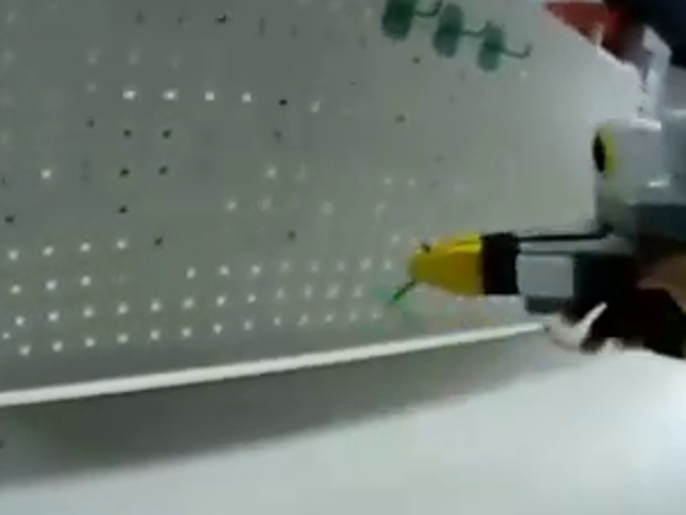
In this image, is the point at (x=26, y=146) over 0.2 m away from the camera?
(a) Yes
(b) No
a
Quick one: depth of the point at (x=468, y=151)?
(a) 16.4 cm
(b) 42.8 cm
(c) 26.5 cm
b
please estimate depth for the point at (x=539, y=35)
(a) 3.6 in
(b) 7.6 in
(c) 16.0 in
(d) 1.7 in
c
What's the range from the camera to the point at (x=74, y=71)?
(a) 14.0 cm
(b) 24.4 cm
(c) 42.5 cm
b
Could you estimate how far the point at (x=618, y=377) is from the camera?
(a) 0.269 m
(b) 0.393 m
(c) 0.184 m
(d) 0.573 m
d
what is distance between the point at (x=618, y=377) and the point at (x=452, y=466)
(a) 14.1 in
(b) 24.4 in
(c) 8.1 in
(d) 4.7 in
a
